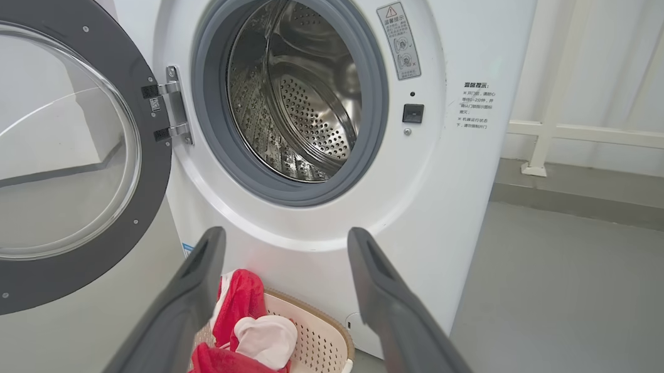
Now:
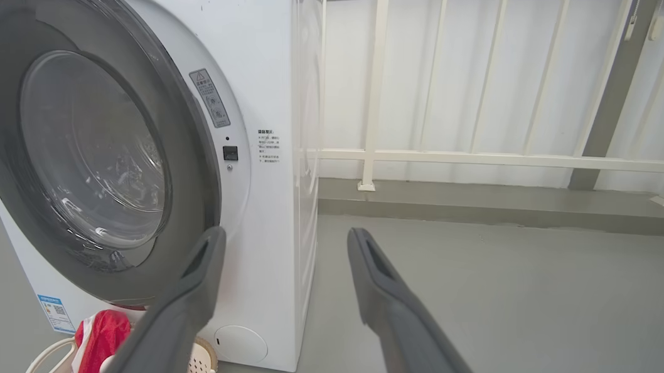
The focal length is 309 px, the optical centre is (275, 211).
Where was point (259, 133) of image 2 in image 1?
[466, 87]
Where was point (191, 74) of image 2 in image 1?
[380, 9]
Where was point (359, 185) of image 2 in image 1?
[525, 168]
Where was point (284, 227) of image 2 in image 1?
[470, 214]
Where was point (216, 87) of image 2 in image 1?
[412, 26]
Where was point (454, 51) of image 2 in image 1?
out of view
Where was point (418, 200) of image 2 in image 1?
[609, 196]
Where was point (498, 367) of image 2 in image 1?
out of view
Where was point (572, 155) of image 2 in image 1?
out of view
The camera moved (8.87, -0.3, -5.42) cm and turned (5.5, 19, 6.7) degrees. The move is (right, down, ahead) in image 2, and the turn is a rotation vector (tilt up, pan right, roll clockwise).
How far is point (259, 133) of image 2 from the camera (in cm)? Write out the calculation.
In image 1: (466, 87)
Lens distortion: small
With the camera's turn undone = (466, 87) rotated by (-5.5, -19, -6.7) degrees = (330, 120)
Shift in x = 330 − 259 = 71 px
Pixels from centre = 330 − 275 = 55 px
Depth = (focal length × move right − pixels from centre × move ahead) / shift = (309 × 8.87 − 55 × (-5.42)) / 71 = (2740.83 − (-298.1)) / 71 = 3038.93 / 71 = 42.8 cm
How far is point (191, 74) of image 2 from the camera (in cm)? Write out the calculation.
In image 1: (380, 9)
Lens distortion: small
With the camera's turn undone = (380, 9) rotated by (-5.5, -19, -6.7) degrees = (251, 52)
Shift in x = 251 − 191 = 60 px
Pixels from centre = 251 − 275 = -24 px
Depth = (focal length × move right − pixels from centre × move ahead) / shift = (309 × 8.87 − (-24) × (-5.42)) / 60 = (2740.83 − 130.08) / 60 = 2610.75 / 60 = 43.5 cm
